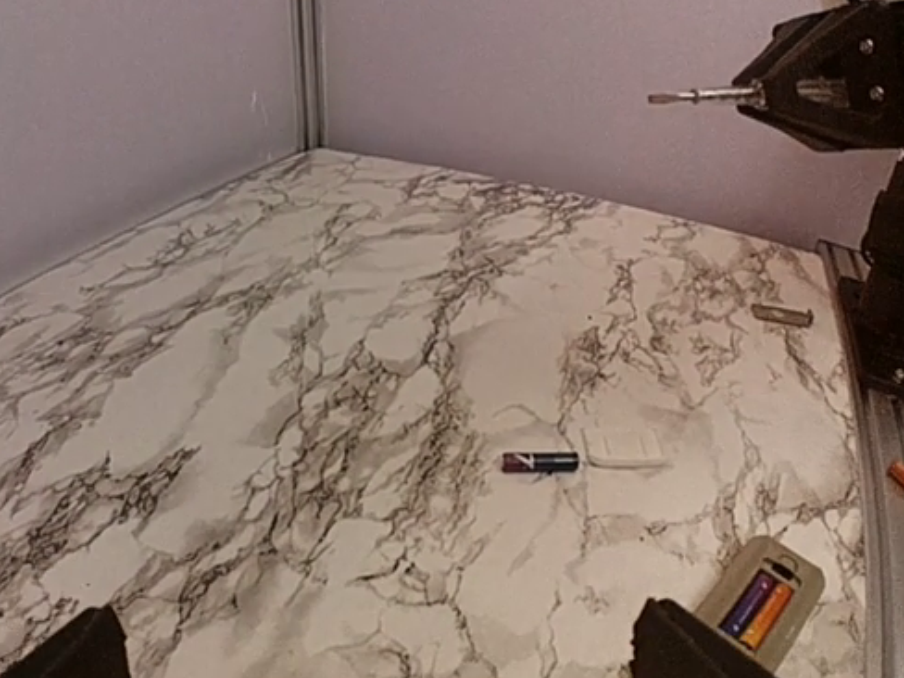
the orange battery at pixel (782, 591) offset left or right of the gripper (centimeters): 18.7 right
the orange battery at pixel (782, 591) along-axis offset from the fingertips (centimeters): 9.6
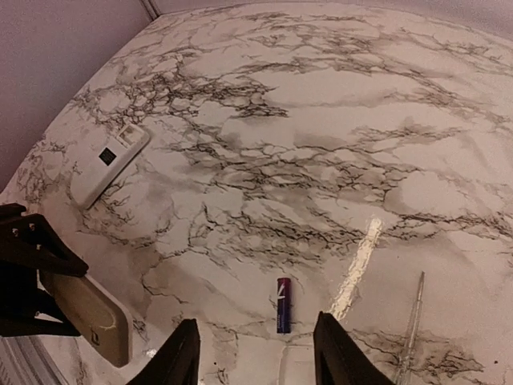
the white remote at pixel (107, 164) offset left or right of the gripper (centimeters): 18.6 left
the purple battery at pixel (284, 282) along-axis offset from the fingertips (centimeters): 8.7
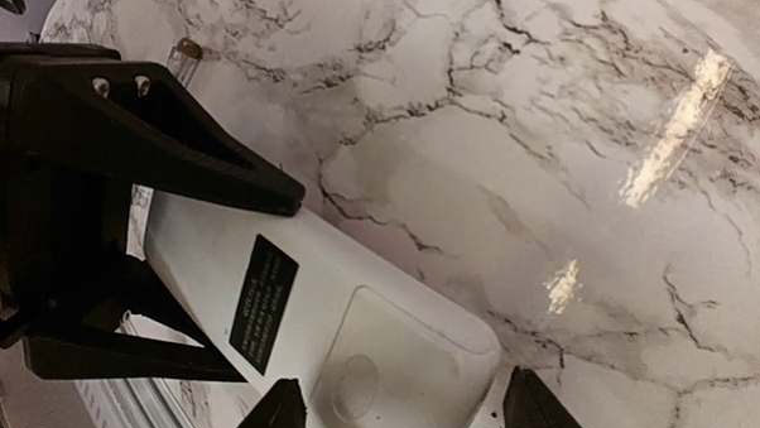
the black label offset left or right of the gripper (centimeters): 3.4 left
the black label along-axis offset from the fingertips (centimeters): 2.4
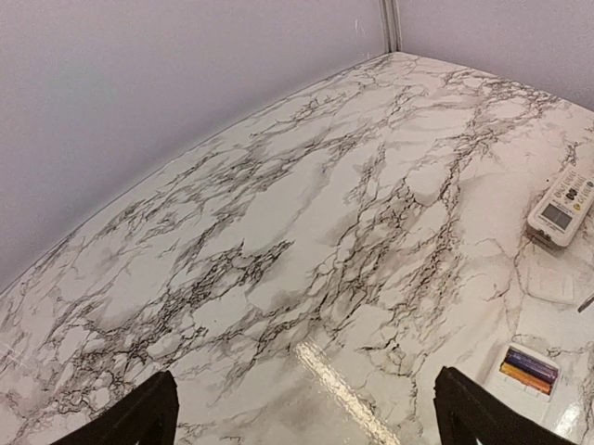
the white remote at pixel (555, 218) offset left or right of the gripper (centimeters): 23.9 right
the white remote at pixel (555, 218) along-axis offset from the fingertips (centimeters): 15.4
